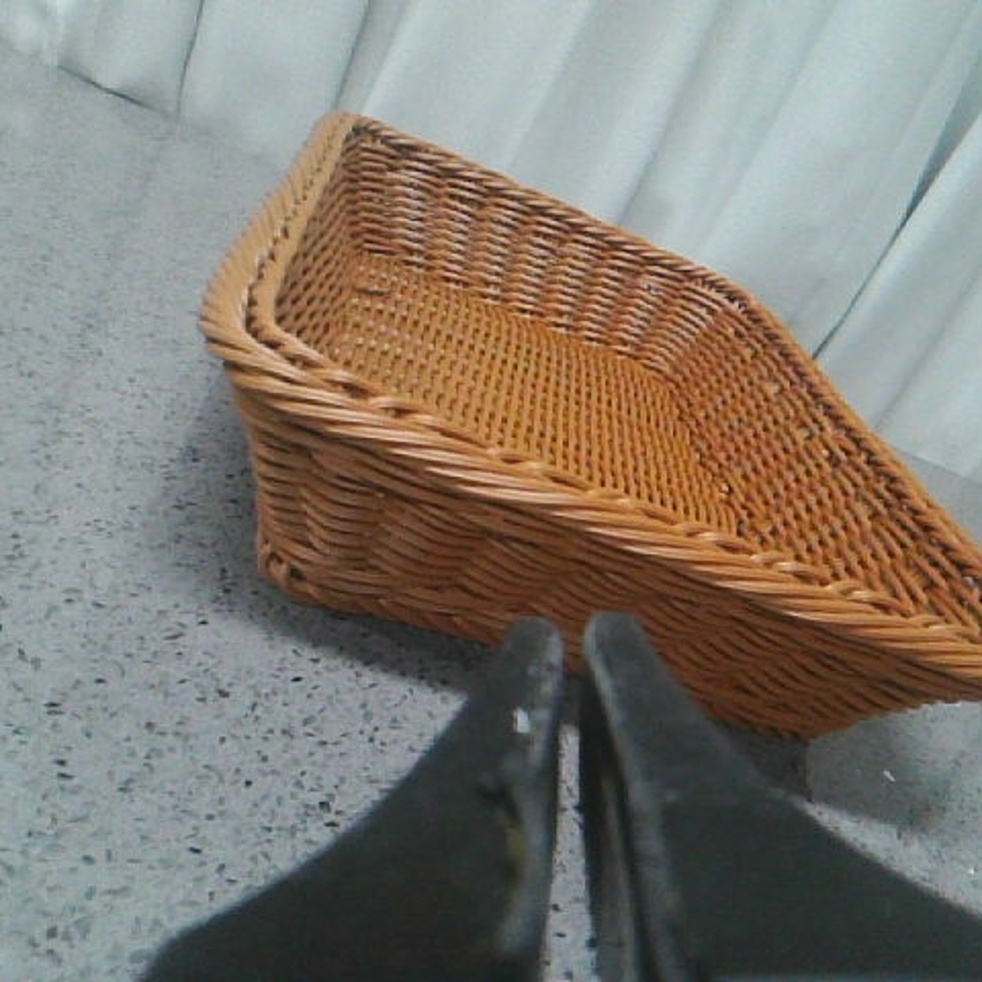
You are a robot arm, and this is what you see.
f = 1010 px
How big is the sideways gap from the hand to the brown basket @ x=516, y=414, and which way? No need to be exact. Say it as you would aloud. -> Left: seventeen millimetres.
